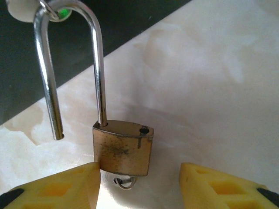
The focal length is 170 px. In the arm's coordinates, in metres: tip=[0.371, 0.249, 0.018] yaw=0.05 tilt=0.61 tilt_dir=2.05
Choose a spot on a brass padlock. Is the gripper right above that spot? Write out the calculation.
Brass padlock: pixel (123, 148)
Going straight down, the gripper lands at: (140, 171)
Error right in the image ≈ -0.006 m
Error up in the image ≈ 0.013 m
Image right, in the arm's axes = (cos(yaw), sin(yaw)) = (cos(0.05), sin(0.05)) = (0.999, 0.050)
Image up, in the arm's axes = (-sin(yaw), cos(yaw)) = (-0.050, 0.999)
Move = error right × image right + error up × image up = -0.006 × (0.999, 0.050) + 0.013 × (-0.050, 0.999) = (-0.007, 0.013) m
Target = tip + move = (0.371, 0.249) + (-0.007, 0.013) = (0.364, 0.262) m
Length of the move = √((-0.007)² + 0.013²) = 0.015 m
Lined up (within 0.02 m)? 0.015 < 0.02, so yes
